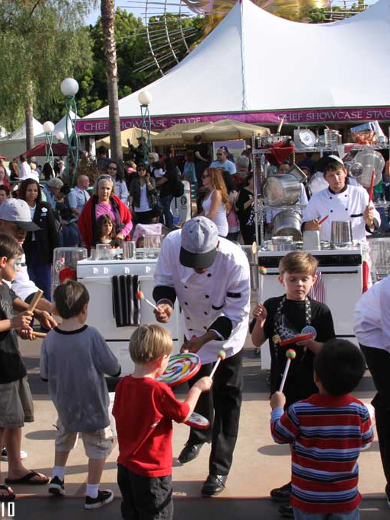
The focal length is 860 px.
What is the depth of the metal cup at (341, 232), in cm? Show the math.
Edge pixels: (341, 220), (341, 247)
Physical size ≈ 23.2 cm
Apparent size = 247 - 220 = 27 px
Distance from the camera = focal length × physical size / apparent size = 860 × 23.2 / 27 = 739.0 cm
